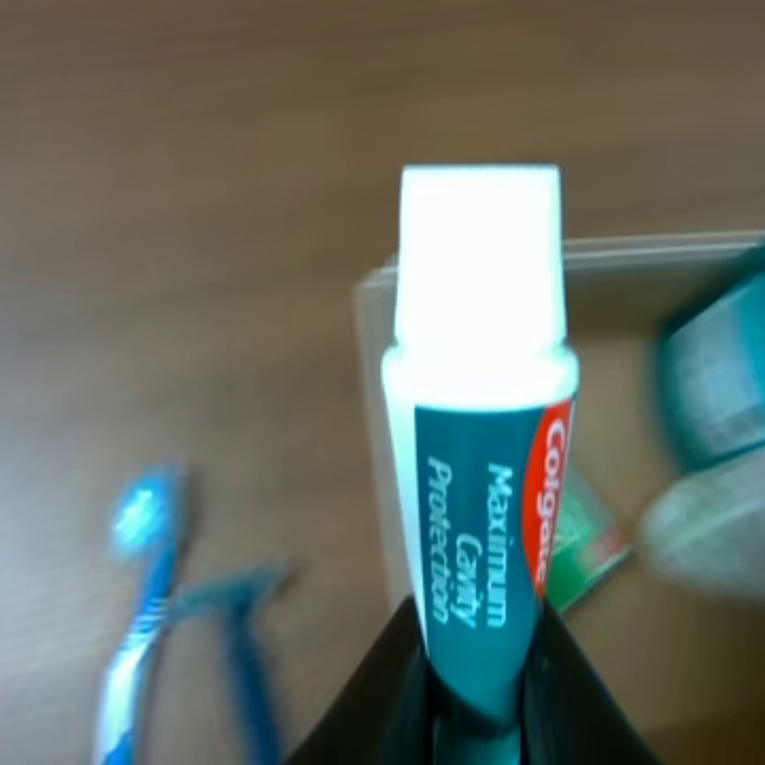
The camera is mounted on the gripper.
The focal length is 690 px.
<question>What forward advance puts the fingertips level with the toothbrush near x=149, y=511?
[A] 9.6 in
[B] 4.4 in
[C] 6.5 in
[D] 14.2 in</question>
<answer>C</answer>
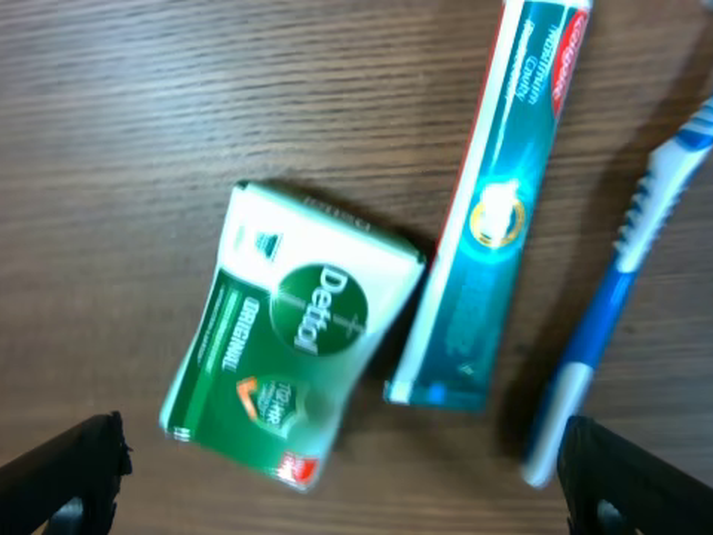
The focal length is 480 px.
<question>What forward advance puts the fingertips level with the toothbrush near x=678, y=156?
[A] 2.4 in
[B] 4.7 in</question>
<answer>A</answer>
